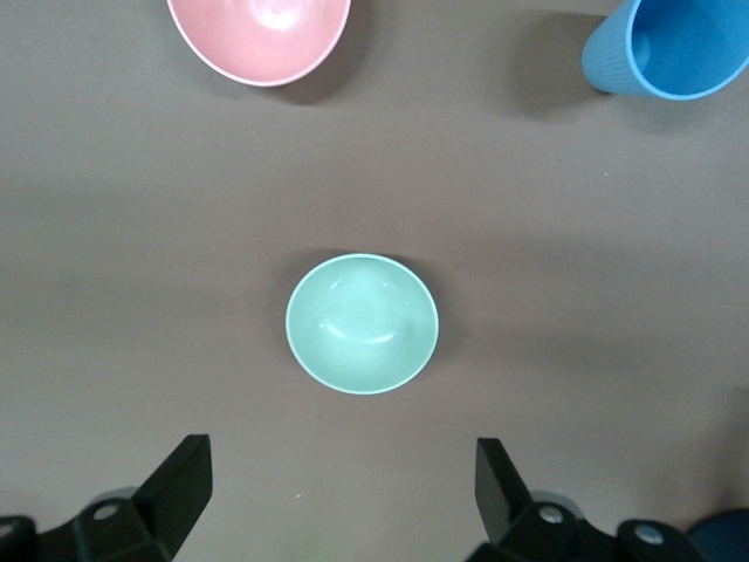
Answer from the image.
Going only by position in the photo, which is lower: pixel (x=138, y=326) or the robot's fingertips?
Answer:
the robot's fingertips
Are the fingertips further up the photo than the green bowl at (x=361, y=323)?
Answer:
no
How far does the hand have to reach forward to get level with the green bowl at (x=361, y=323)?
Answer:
291 millimeters
